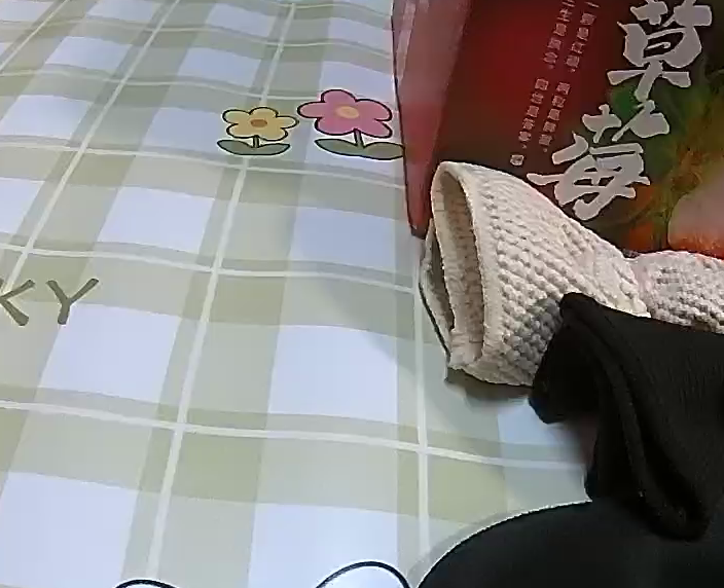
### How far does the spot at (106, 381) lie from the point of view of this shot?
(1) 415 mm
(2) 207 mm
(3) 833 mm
2

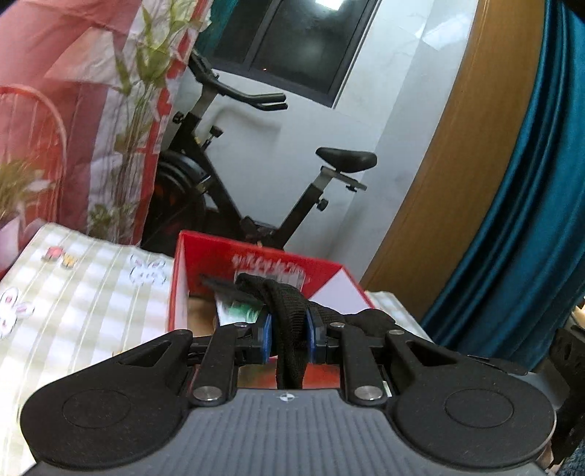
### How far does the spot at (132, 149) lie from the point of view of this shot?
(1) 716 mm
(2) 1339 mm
1

